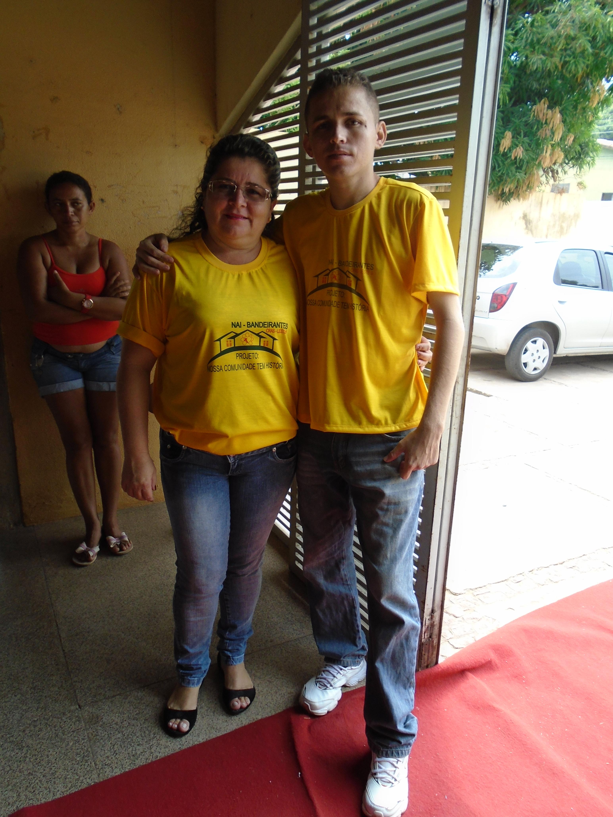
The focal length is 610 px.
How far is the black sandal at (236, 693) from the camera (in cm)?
188.6
